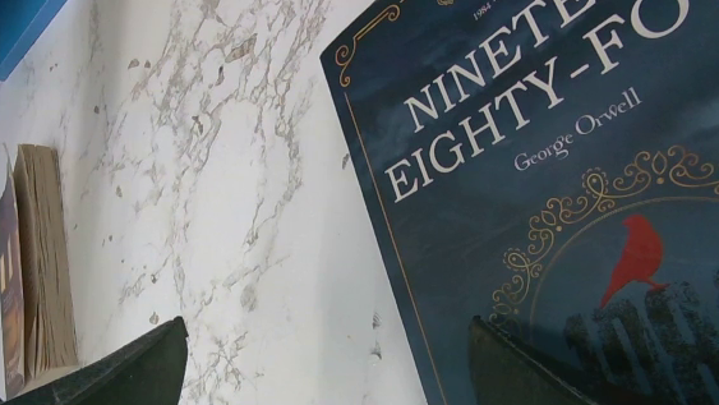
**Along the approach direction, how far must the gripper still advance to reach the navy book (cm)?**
4.6 cm

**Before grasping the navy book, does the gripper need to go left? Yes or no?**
no

